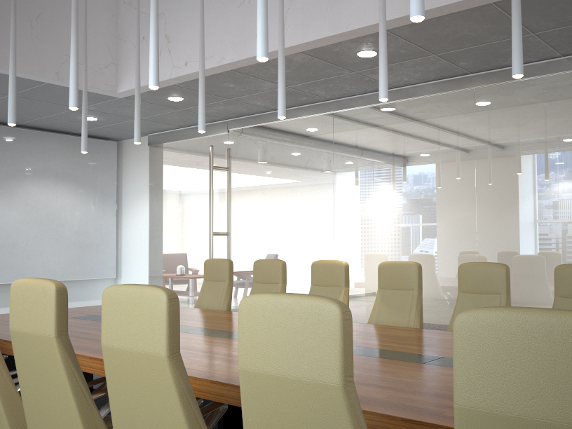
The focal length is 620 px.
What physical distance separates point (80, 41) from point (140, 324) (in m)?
5.99

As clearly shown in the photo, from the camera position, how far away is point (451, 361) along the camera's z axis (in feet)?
11.5

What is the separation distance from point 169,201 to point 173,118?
1636mm

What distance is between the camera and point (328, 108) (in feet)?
27.6

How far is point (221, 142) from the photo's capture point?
9782 mm

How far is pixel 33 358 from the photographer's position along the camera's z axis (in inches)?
120

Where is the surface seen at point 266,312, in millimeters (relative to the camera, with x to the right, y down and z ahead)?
(-63, 321, 2029)

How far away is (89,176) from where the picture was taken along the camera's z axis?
10961 millimetres

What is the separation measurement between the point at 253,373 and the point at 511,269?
535cm

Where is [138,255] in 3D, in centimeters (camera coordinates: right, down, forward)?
(-263, 73, 1112)

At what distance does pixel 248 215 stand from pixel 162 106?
6.59ft

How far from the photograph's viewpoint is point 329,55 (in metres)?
6.37

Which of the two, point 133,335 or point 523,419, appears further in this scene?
point 133,335

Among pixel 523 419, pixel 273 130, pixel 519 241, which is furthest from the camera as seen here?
pixel 273 130

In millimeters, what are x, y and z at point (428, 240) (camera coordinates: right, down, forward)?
(1708, 306, 7409)

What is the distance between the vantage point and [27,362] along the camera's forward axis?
309cm

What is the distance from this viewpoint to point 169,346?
2.36 meters

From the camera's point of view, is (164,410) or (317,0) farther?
(317,0)

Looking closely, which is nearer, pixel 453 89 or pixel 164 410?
pixel 164 410

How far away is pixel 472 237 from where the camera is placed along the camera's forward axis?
7.06 meters

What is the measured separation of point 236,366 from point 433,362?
111 cm

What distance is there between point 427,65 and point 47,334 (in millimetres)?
5150

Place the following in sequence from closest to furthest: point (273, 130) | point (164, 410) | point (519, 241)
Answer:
1. point (164, 410)
2. point (519, 241)
3. point (273, 130)
